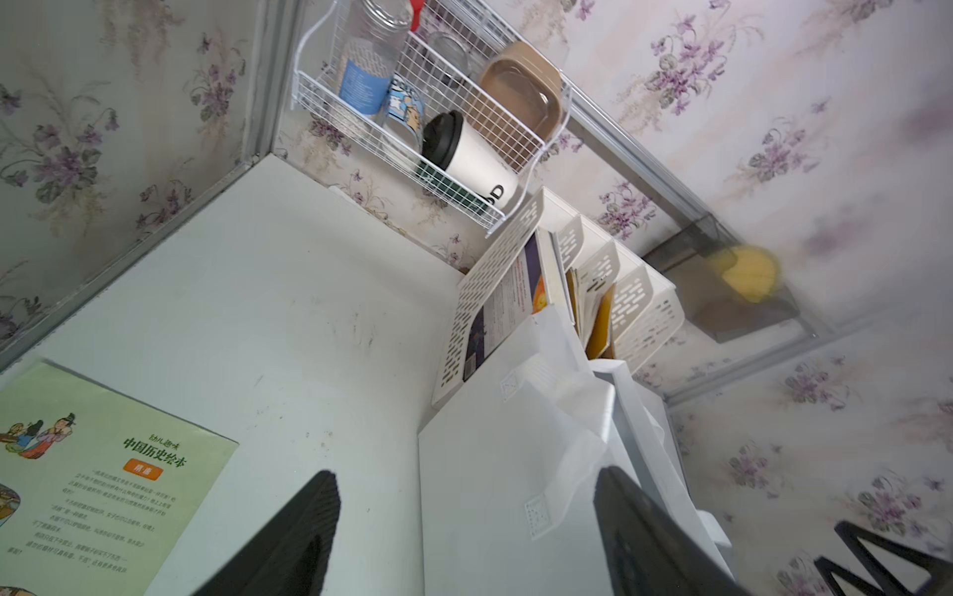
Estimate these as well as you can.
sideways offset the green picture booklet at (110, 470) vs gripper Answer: left 13.1 in
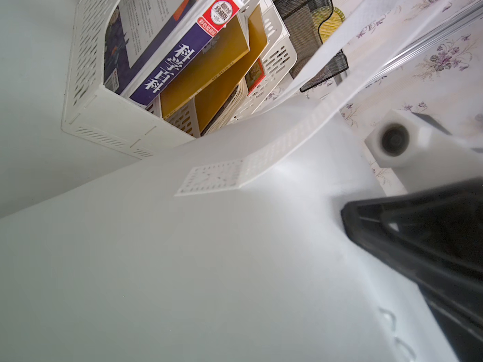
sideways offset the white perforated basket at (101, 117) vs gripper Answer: left 7.0 in
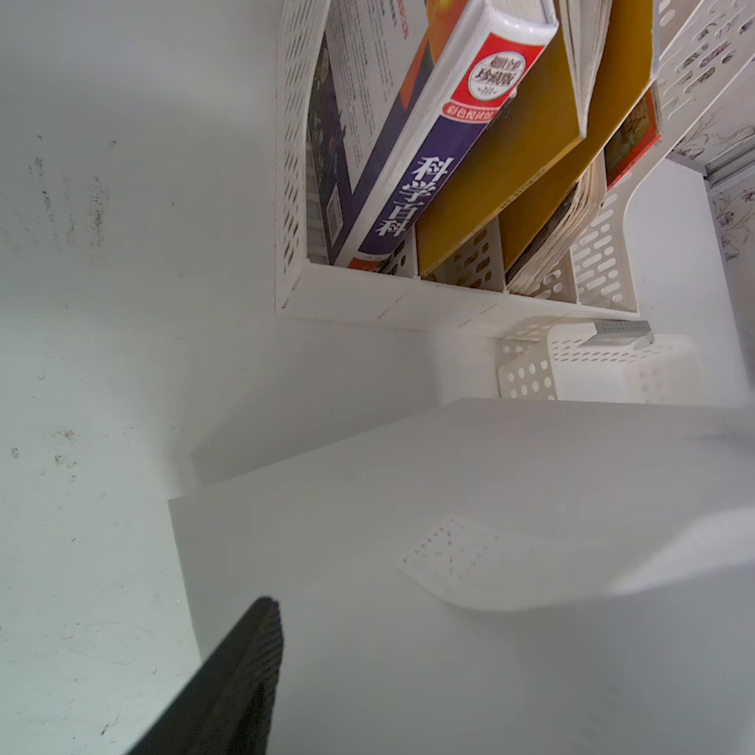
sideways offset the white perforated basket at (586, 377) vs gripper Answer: right 7.7 in
